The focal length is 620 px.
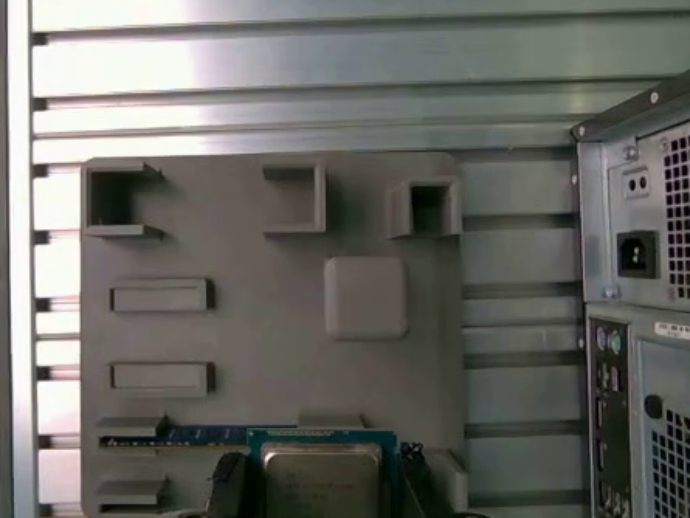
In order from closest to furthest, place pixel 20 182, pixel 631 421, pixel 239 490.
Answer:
pixel 239 490
pixel 631 421
pixel 20 182

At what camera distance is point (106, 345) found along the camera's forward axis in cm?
34.1

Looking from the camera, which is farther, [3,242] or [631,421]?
[3,242]

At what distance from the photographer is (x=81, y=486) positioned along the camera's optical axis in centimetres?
34.1

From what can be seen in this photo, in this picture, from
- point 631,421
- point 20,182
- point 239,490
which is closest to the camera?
point 239,490

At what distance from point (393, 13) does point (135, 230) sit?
197 mm

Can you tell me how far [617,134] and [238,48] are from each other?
216 millimetres

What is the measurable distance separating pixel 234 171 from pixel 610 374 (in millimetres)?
230

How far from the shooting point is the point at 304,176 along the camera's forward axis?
1.105 feet

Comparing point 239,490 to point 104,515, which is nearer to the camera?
point 239,490

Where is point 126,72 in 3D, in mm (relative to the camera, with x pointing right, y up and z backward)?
(-130, 111, -351)

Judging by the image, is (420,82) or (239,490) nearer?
(239,490)

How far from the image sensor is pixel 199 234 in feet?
1.135

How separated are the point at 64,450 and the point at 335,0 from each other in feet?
1.016

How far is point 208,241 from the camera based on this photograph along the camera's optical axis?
13.64 inches

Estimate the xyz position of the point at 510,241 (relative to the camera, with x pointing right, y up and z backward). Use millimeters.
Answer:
(96, 11, -366)

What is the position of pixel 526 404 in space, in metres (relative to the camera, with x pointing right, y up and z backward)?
(0.104, -0.083, -0.366)

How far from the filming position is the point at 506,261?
1.201 ft

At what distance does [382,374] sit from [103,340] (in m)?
0.160

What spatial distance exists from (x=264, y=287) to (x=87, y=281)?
10.2 cm

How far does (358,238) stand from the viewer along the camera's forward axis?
1.159 feet

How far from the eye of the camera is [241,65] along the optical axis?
14.01 inches

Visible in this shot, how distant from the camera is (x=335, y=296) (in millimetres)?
213
